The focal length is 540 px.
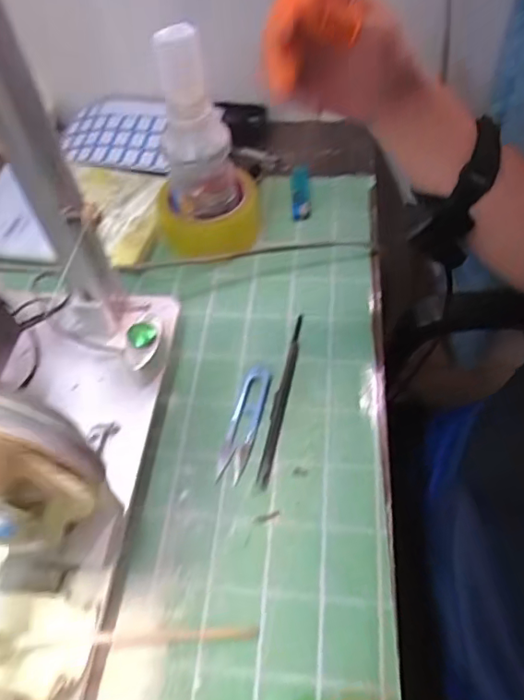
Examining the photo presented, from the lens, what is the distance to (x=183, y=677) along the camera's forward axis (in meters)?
0.34

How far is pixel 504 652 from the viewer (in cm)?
35.2

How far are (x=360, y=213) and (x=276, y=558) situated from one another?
357 mm

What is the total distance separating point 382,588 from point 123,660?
17.3 centimetres

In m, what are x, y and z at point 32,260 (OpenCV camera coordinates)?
(-0.234, -0.091, 0.553)

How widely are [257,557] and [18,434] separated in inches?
8.08

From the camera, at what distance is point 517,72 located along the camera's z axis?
0.55 m

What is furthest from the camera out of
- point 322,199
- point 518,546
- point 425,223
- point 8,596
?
point 322,199

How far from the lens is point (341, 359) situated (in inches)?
18.47

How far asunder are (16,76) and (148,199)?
25.8 centimetres

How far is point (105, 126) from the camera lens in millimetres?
642

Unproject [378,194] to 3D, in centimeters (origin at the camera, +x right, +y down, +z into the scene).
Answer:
(13.0, -17.4, 60.6)

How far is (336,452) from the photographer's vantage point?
0.42m

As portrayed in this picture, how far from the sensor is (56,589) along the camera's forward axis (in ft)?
1.13

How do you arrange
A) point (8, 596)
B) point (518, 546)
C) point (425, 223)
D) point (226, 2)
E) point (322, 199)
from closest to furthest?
point (8, 596)
point (518, 546)
point (425, 223)
point (322, 199)
point (226, 2)

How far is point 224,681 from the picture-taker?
0.34m

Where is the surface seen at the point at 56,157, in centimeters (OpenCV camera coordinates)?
(-13.5, -12.6, 35.6)

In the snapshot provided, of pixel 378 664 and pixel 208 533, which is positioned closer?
pixel 378 664

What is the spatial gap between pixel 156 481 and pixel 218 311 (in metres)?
0.17

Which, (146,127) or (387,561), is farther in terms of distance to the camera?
(146,127)

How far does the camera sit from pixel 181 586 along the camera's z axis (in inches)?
14.54

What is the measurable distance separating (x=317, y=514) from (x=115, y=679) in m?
0.17

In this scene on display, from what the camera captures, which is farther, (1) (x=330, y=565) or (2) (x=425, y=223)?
(2) (x=425, y=223)
